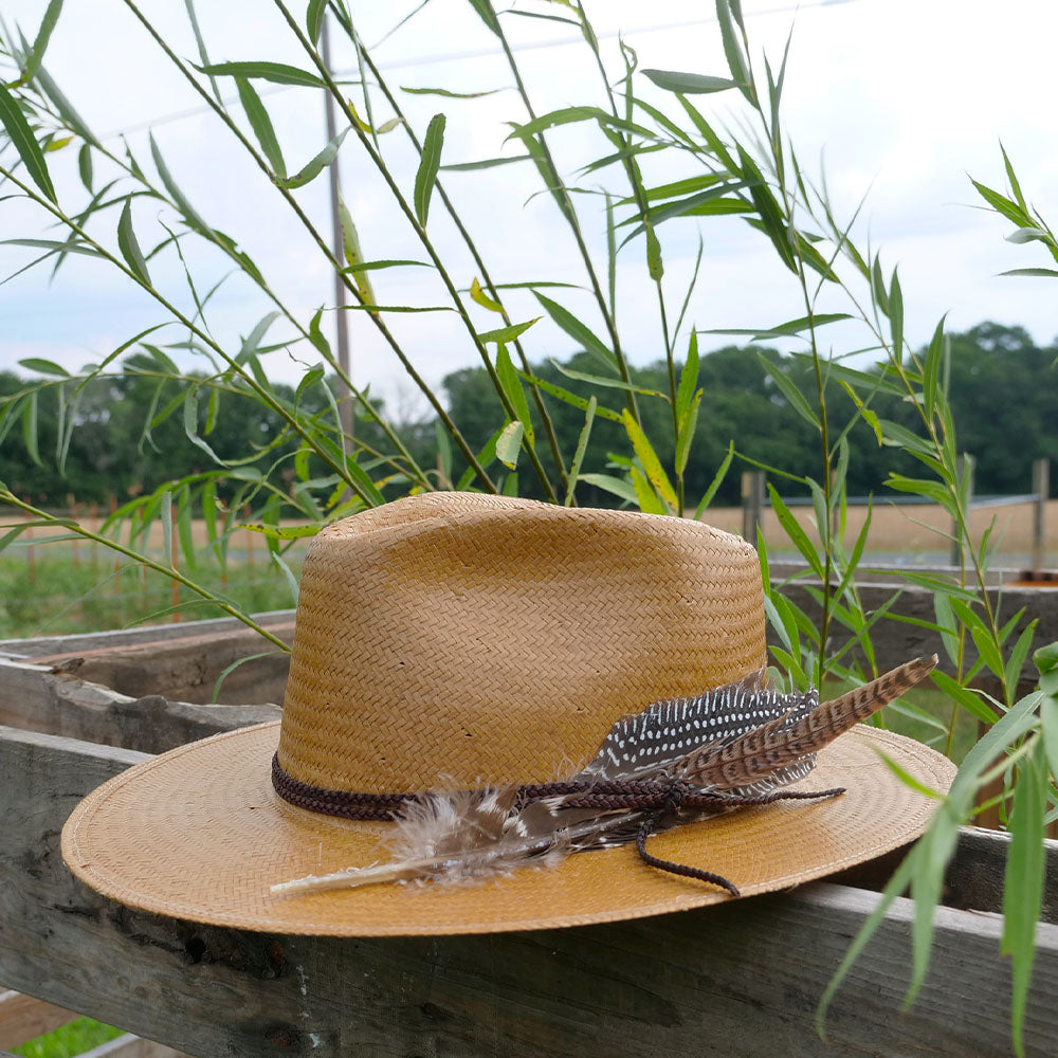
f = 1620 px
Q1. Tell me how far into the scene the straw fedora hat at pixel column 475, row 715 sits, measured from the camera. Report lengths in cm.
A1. 61.3cm

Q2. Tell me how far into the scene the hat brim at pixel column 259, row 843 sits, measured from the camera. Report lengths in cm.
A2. 62.2cm

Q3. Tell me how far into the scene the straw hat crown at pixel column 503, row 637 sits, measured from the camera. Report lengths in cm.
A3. 62.6cm

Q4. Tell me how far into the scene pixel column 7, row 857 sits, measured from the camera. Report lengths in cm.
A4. 73.5cm

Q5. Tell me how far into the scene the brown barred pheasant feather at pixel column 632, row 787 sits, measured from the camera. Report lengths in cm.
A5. 59.8cm

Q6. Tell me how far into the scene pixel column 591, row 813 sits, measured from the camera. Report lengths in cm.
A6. 59.9cm

